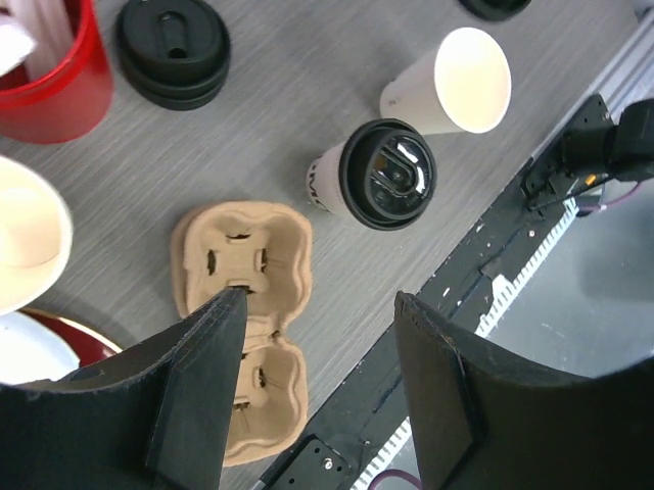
the spot at (157, 231) vs the spot at (359, 247) farther: The spot at (359, 247).
the spot at (399, 192) vs the spot at (637, 147) farther: The spot at (637, 147).
the spot at (578, 165) vs the spot at (287, 88) farther: The spot at (578, 165).
the spot at (527, 22) camera depth: 52 cm.
line length the spot at (527, 22) to the spot at (637, 147): 21 cm.
estimated 3D distance, the spot at (359, 247) to the spot at (578, 165): 33 cm.
